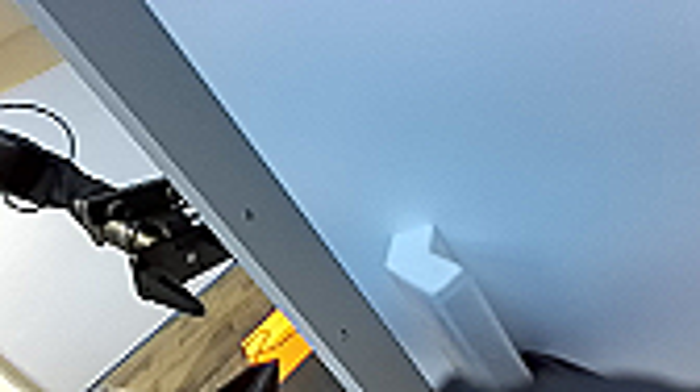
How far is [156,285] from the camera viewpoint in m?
0.318
